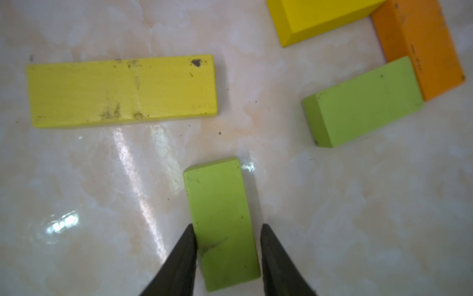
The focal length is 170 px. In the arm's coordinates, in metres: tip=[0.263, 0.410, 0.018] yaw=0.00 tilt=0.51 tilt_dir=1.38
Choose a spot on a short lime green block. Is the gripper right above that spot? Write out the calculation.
Short lime green block: at (221, 223)
Spot straight below the gripper: (232, 238)
Error right in the picture: about -0.007 m
Error up in the picture: about 0.012 m
Picture right, in the arm's axes = (cos(yaw), sin(yaw)) = (cos(0.00), sin(0.00)) = (1.000, 0.000)
Picture up, in the arm's axes = (-sin(yaw), cos(yaw)) = (0.000, 1.000)
Move = error right * picture right + error up * picture up = -0.007 * (1.000, 0.000) + 0.012 * (0.000, 1.000) = (-0.007, 0.012) m
Goal = tip + move = (0.263, 0.410) + (-0.007, 0.012) = (0.256, 0.422) m
Length of the move = sqrt((-0.007)^2 + 0.012^2) = 0.014 m
Lined up (within 0.02 m)? 0.014 < 0.02, so yes
